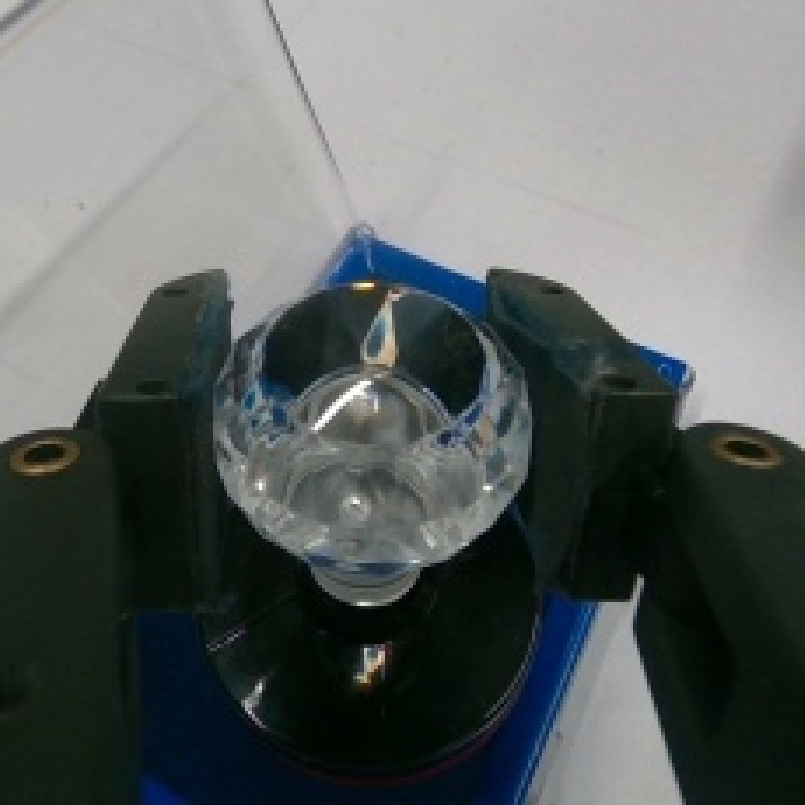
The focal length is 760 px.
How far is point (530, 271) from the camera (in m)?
0.202
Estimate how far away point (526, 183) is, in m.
0.219
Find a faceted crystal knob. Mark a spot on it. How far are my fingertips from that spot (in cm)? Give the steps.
Where the fingertips would meet: at (352, 353), depth ≈ 10.8 cm
Faceted crystal knob: at (372, 400), depth ≈ 9.5 cm
Ahead = object depth - fingertip depth = 9.5 - 10.8 = -1.3 cm
Right of the fingertips ≈ 0.2 cm
Down from the fingertips ≈ 0.6 cm
Total distance = √(ahead² + right² + down²) = √((-1.3)² + 0.2² + 0.6²) = 1.4 cm
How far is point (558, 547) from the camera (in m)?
0.090
